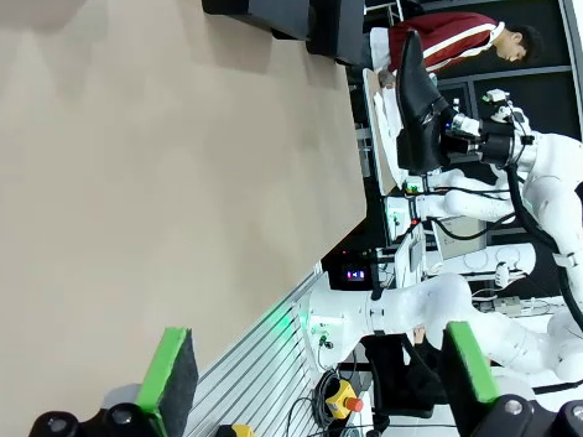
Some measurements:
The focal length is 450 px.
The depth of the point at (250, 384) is 31.8in.
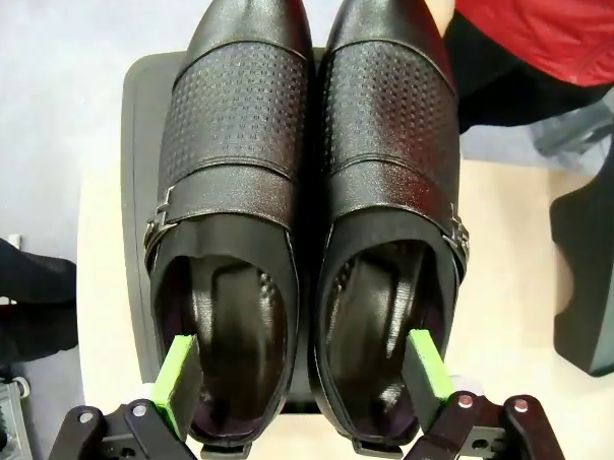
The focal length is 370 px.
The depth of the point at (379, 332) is 6.5in.
